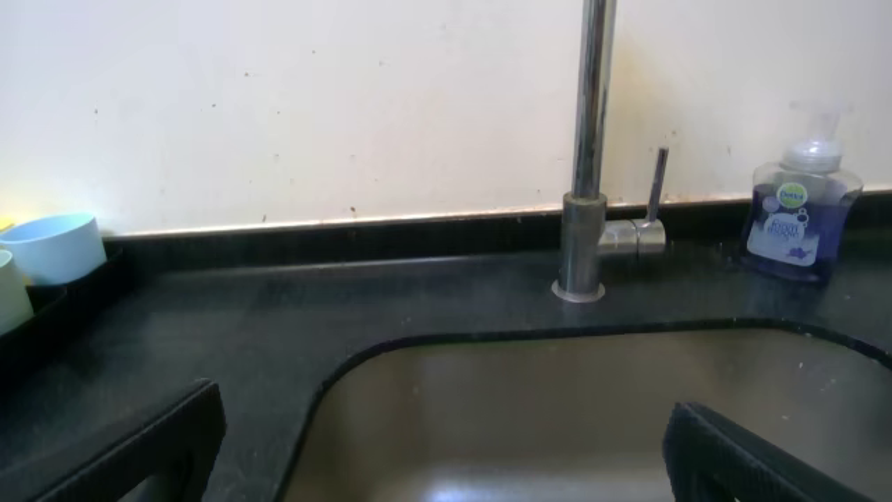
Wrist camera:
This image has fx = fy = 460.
Does the end effector need a leftward or rightward shift to align with the tap @ x=593, y=154? Right
How far must the end effector move forward until its tips are level with the tap @ x=593, y=154 (cm)? 32.2cm
